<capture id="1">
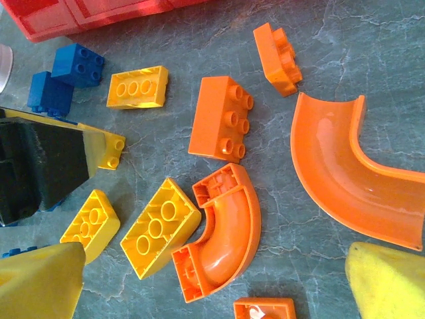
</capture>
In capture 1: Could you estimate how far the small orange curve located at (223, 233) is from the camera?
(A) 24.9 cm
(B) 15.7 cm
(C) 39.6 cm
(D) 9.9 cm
(B)
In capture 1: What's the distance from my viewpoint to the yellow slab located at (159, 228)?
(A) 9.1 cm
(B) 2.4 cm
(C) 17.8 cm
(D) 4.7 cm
(C)
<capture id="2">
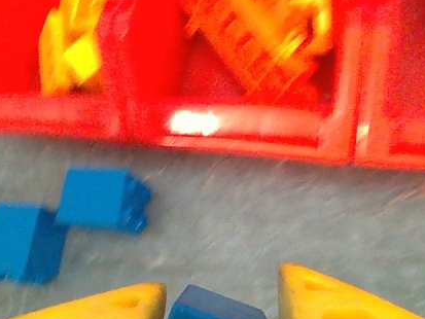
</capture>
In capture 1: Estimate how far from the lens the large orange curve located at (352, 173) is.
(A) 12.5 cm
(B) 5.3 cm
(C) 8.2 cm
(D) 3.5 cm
(A)
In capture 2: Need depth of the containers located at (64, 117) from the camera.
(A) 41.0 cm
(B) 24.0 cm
(B)
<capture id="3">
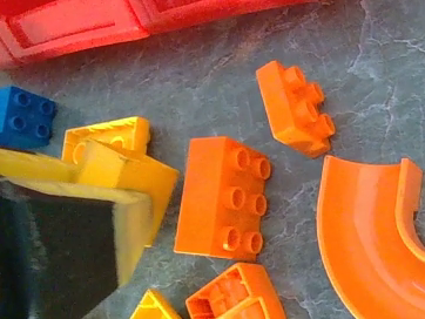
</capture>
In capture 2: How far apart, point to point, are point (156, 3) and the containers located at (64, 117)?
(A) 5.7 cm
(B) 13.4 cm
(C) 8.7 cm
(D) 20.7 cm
(C)
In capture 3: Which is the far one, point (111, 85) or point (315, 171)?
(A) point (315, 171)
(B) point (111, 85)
(B)
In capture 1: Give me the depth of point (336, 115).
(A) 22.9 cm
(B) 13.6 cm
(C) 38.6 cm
(B)
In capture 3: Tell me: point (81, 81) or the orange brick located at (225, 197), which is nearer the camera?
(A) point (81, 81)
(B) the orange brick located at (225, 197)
(B)
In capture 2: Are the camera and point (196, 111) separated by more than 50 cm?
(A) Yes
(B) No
(B)
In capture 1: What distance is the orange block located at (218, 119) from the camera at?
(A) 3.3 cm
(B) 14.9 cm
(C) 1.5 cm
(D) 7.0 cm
(B)
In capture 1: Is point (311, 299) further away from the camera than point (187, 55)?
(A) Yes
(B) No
(B)
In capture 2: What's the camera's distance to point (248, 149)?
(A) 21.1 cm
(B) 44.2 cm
(A)
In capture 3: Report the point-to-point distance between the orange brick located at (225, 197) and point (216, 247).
1.9 cm
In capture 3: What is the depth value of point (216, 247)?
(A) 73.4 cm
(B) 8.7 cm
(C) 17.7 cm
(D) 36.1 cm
(C)
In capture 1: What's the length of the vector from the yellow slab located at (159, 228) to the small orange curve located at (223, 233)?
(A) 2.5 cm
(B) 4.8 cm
(B)
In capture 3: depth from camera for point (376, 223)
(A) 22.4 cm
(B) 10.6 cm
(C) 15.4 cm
(C)
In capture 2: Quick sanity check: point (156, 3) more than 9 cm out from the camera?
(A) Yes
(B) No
(A)
